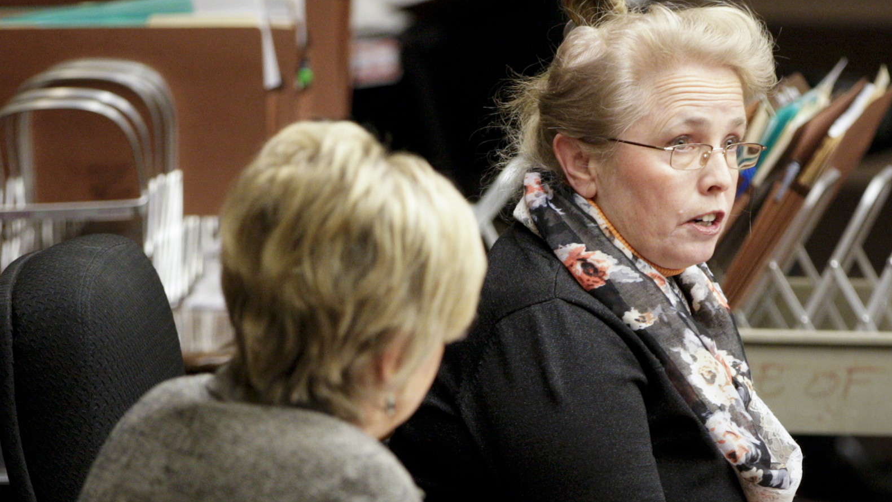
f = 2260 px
**Question:** Give me the range from the camera to the woman wearing glasses at (631, 409). A rough figure will do.
**Answer:** 7 ft

